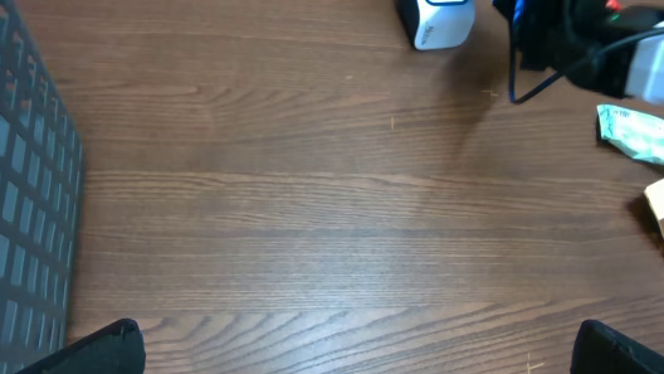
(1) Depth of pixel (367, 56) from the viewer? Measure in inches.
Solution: Roughly 23.2 in.
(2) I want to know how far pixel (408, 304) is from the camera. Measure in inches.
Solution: Roughly 17.5 in.
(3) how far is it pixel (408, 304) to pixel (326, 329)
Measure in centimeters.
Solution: Roughly 9.4 cm.
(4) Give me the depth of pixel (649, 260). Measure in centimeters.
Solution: Roughly 51.1 cm.
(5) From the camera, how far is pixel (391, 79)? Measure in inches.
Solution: Roughly 22.7 in.
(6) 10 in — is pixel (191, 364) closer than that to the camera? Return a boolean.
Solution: False
